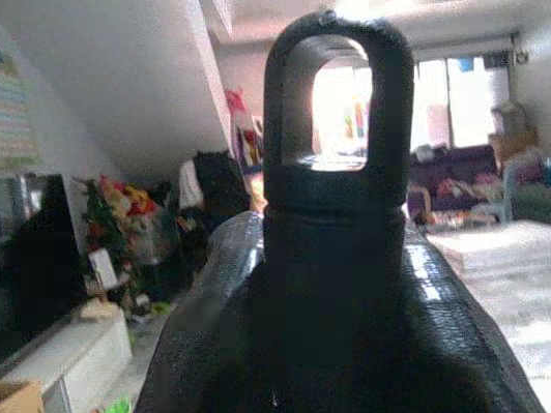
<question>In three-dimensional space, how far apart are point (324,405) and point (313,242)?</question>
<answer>approx. 2.6cm</answer>
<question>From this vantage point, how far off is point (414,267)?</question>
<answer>approx. 7.0cm</answer>
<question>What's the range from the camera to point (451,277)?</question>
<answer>approx. 6.9cm</answer>
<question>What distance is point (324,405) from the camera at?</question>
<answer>approx. 6.5cm</answer>
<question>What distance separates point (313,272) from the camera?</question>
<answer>approx. 6.4cm</answer>
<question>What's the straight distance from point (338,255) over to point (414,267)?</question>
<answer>approx. 1.6cm</answer>
